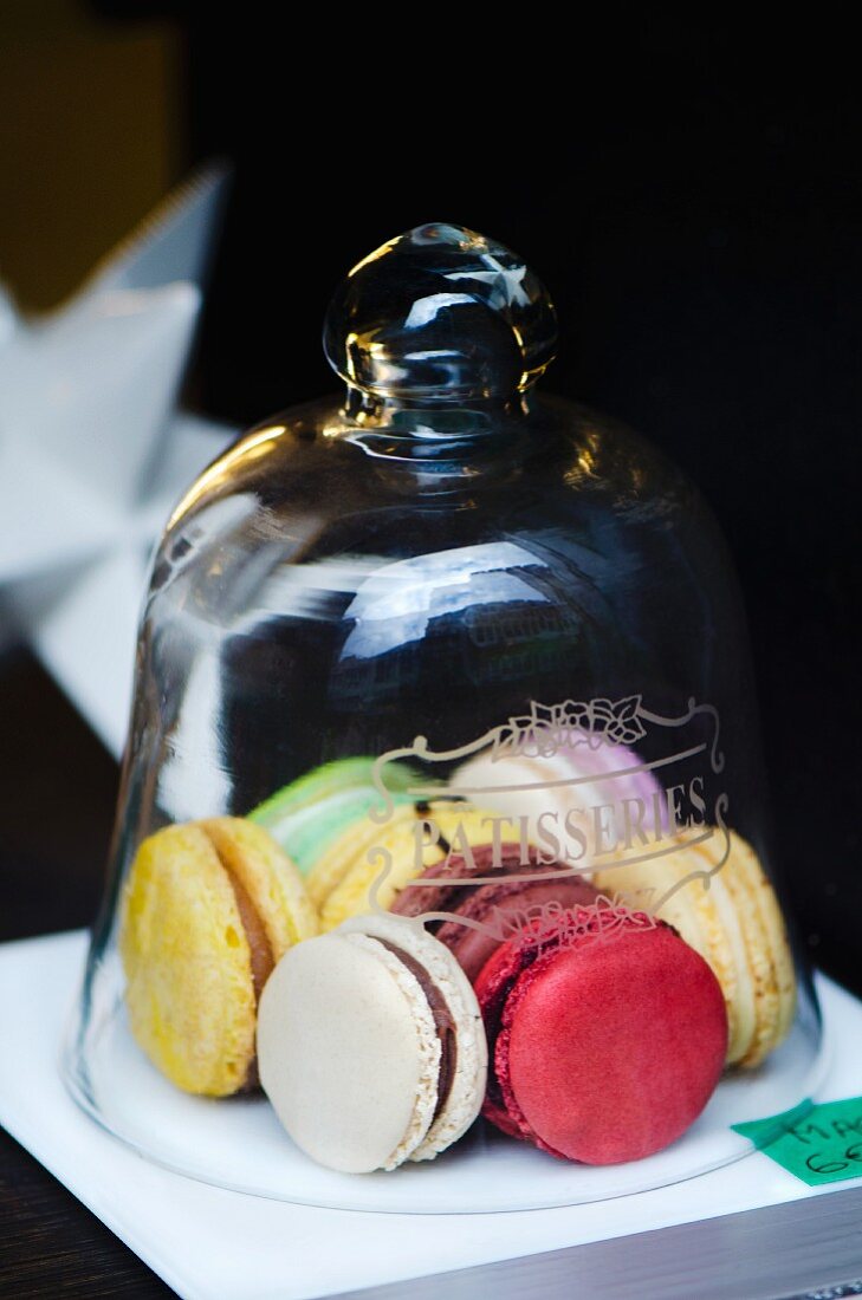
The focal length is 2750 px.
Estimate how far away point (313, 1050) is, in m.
0.492
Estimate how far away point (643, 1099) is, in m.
0.499
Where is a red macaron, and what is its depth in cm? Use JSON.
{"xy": [601, 1035], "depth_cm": 49.3}
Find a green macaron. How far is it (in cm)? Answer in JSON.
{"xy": [329, 805], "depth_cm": 51.1}
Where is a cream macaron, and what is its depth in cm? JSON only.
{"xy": [373, 1047], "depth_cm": 48.6}
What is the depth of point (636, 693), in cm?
51.7
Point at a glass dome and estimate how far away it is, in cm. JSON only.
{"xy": [439, 794], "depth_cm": 50.0}
